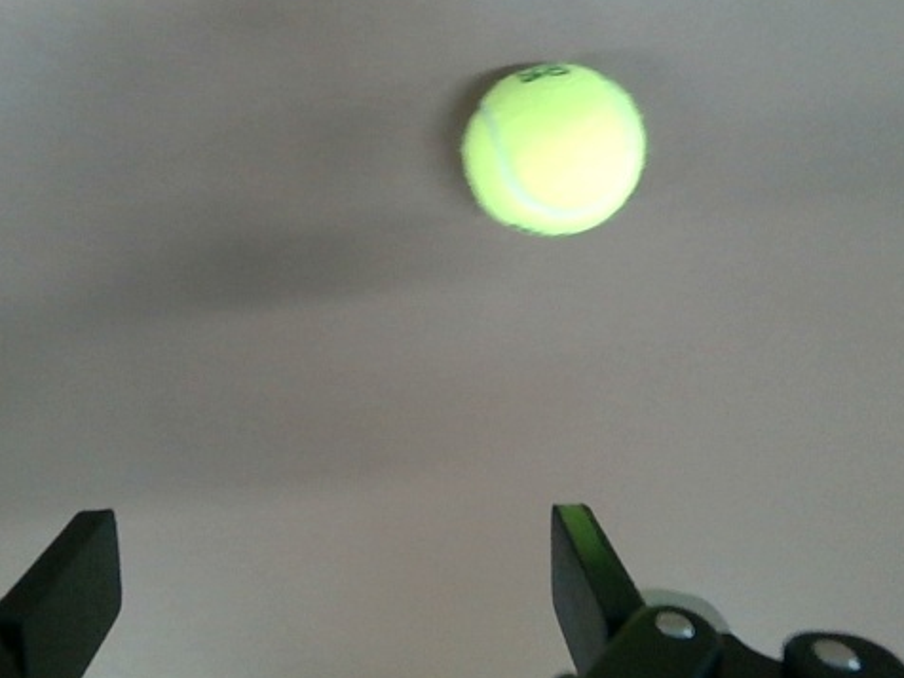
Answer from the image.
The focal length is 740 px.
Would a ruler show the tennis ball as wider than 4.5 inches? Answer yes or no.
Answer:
No
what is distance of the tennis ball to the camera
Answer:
Around 10.5 inches
